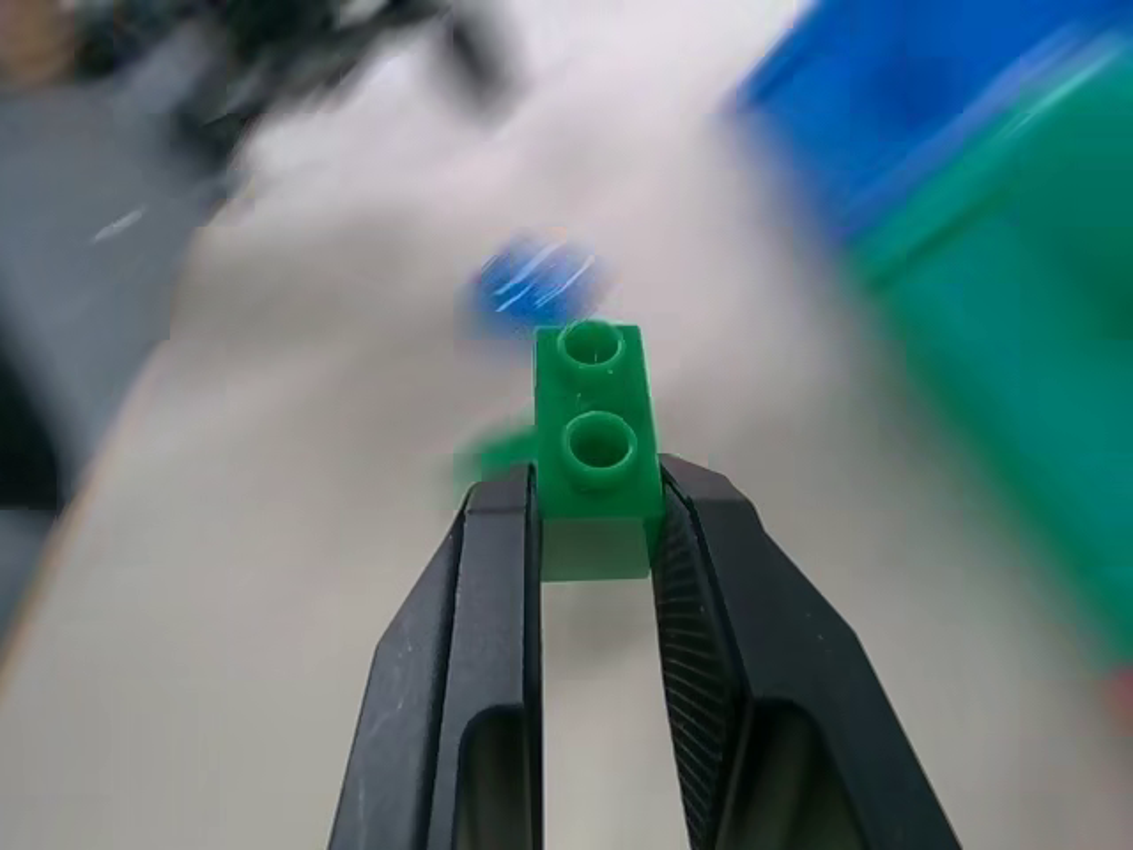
(1) How long is the small two-stud green block physically? Roughly is fine.
Solution: about 4cm
(2) What's the z-distance of the small two-stud green block from the camera? Roughly is fine.
Solution: about 9cm
